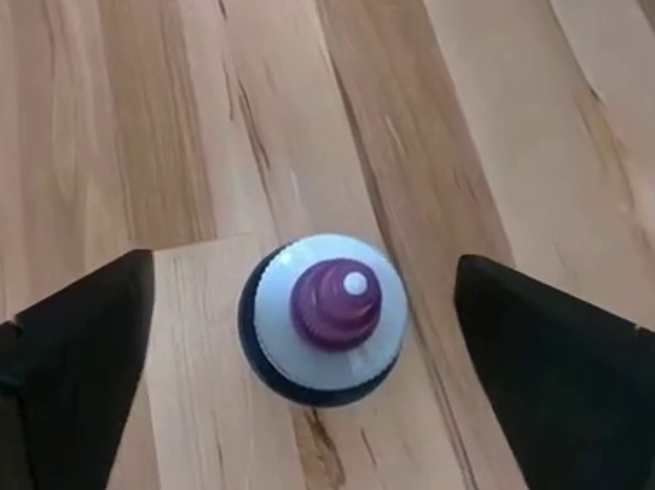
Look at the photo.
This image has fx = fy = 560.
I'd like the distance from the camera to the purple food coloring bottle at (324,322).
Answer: 9 cm from the camera.
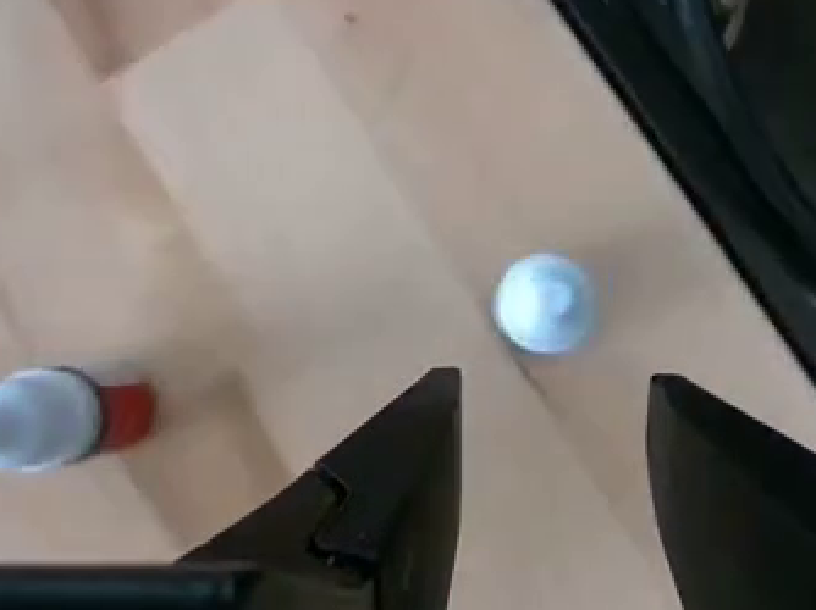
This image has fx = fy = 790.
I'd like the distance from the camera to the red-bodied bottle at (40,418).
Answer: 13 cm from the camera.
